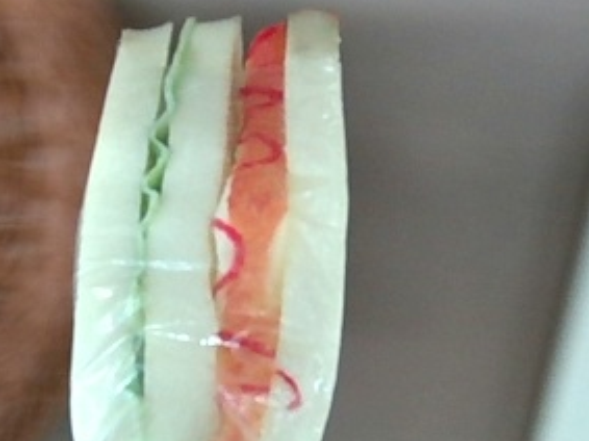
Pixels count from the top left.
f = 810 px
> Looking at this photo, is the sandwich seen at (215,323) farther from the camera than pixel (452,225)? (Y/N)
N
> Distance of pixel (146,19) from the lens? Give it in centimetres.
about 26.6 cm
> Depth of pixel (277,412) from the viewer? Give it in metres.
about 0.120 m
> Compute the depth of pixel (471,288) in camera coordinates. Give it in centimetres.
about 30.5 cm
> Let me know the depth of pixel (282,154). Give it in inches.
about 5.3 in
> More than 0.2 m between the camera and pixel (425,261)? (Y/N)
Y
